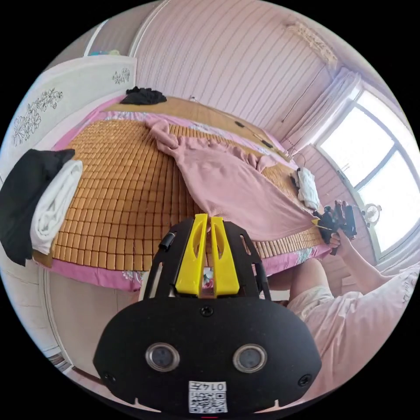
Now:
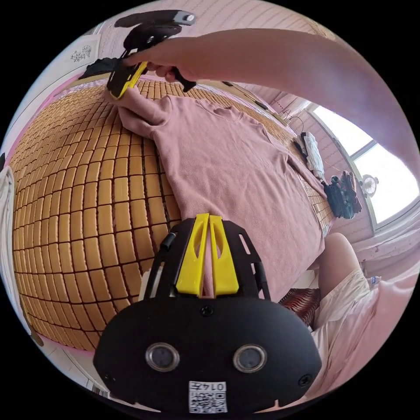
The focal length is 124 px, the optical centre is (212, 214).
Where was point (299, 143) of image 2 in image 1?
[294, 177]
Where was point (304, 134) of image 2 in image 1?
[299, 169]
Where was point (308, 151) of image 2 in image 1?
[300, 184]
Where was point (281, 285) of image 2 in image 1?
hidden
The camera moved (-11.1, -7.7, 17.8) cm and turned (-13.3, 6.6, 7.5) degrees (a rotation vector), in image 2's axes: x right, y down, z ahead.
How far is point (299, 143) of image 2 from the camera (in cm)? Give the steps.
Match in image 1: (294, 177)
Lens distortion: too large to triangulate
Depth ~ 74.3 cm
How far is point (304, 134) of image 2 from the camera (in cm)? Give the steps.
Match in image 1: (299, 169)
Lens distortion: too large to triangulate
Depth ~ 68.5 cm
